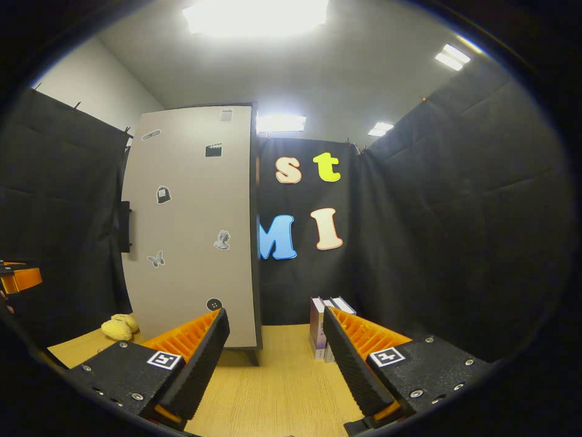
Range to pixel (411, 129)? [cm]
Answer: 79.2 cm
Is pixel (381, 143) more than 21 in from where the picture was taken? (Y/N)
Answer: Y
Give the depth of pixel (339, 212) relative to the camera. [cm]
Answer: 127.2 cm
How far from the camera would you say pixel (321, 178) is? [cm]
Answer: 135.7 cm
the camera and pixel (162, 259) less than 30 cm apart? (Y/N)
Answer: N
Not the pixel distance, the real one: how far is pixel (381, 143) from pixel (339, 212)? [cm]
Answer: 60.2 cm
